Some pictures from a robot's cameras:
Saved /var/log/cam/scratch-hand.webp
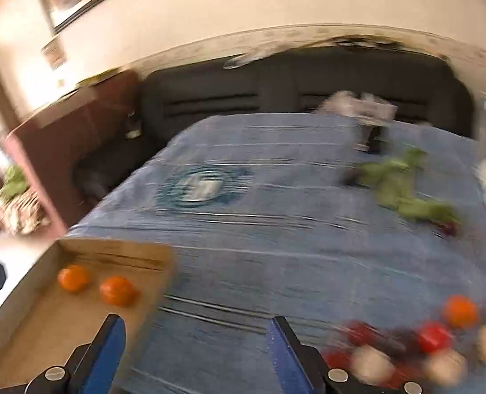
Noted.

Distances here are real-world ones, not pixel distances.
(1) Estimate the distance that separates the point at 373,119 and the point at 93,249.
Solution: 0.495 m
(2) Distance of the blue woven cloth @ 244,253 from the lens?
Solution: 0.299 m
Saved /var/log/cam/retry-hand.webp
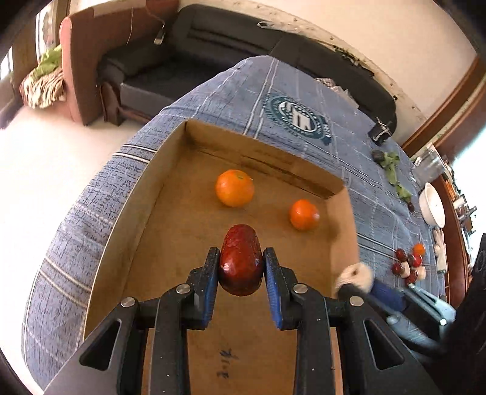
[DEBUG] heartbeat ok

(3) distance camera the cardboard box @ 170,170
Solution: 0.168 m
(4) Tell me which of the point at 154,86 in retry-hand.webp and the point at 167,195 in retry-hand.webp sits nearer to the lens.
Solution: the point at 167,195 in retry-hand.webp
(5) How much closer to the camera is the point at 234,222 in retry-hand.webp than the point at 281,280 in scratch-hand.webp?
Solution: 0.092 m
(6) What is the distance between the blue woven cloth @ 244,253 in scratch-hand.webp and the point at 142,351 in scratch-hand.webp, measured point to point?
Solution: 0.150 m
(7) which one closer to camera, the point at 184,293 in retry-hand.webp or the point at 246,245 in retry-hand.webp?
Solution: the point at 184,293 in retry-hand.webp
